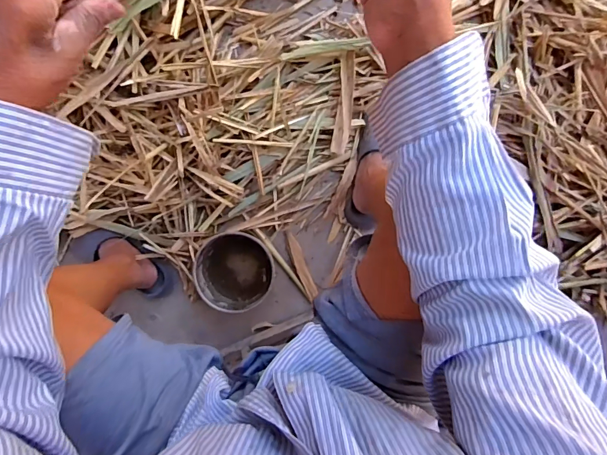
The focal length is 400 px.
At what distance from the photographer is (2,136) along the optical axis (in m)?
0.28

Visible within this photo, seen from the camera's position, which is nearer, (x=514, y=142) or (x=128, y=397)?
(x=128, y=397)

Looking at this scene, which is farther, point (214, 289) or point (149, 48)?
point (214, 289)

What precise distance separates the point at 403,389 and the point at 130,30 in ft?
2.43

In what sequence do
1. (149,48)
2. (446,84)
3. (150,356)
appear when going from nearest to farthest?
(446,84), (150,356), (149,48)

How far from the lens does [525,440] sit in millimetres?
247

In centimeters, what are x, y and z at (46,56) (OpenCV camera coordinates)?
(-18.1, -12.0, 28.6)

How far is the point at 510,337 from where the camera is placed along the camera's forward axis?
0.29 metres

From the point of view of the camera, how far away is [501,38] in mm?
812

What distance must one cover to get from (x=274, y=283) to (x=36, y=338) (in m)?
0.57

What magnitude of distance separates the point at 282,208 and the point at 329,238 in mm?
118

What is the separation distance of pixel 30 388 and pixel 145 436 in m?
0.19

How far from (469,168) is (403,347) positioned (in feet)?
0.69

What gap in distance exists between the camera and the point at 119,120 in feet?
2.54

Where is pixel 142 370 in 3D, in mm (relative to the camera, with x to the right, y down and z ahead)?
(-197, 176, 497)

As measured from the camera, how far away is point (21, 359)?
12.54 inches

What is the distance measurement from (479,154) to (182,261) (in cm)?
69.3

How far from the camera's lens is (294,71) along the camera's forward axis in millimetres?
815

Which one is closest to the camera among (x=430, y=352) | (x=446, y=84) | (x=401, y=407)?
(x=446, y=84)

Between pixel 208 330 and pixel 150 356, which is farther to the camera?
pixel 208 330

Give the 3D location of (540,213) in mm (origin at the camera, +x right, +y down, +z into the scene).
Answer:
(468, -27, 787)

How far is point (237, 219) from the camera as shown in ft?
2.83

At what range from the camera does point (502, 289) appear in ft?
1.01
